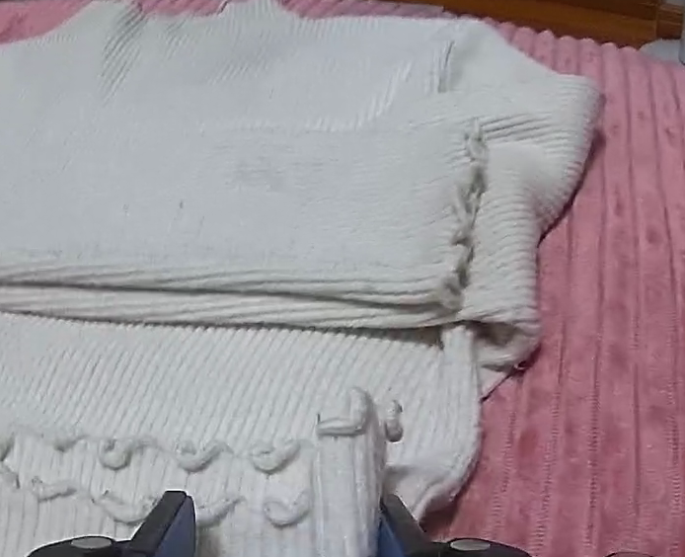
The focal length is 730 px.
- What is the distance between the camera and pixel (673,438)?
- Approx. 18.8 centimeters
- which one is more distant pixel (321,184) or pixel (28,500)
- Pixel (321,184)
- Quick sanity check: pixel (666,546) more than 8.3 centimeters out from the camera?
- Yes
- Guess how far pixel (70,483) is from the lens.
- Approx. 16.5 centimeters
- How far back from the lens is pixel (239,139)?
- Approx. 30.5 centimeters
- Estimate the camera's range to pixel (128,507).
- Approx. 15.6 centimeters
- what is distance between pixel (239,139) and pixel (70,483)
- Approx. 17.8 centimeters
